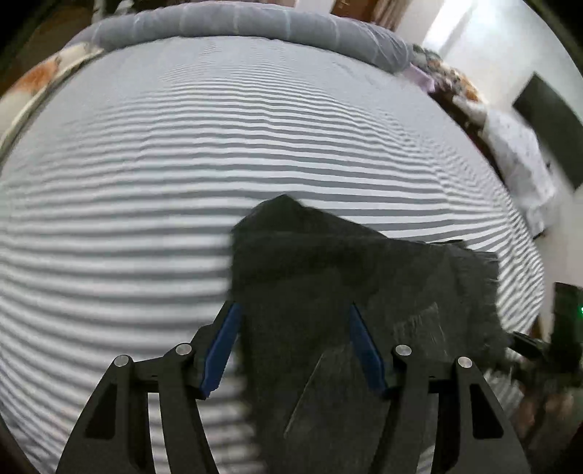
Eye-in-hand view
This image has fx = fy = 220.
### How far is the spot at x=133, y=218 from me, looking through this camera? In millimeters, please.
142mm

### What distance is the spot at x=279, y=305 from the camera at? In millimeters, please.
145mm

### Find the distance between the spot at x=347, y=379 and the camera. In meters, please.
0.129m

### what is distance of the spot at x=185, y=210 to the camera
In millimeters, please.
159mm

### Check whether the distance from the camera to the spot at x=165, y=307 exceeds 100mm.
yes

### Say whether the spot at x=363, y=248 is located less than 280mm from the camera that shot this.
yes

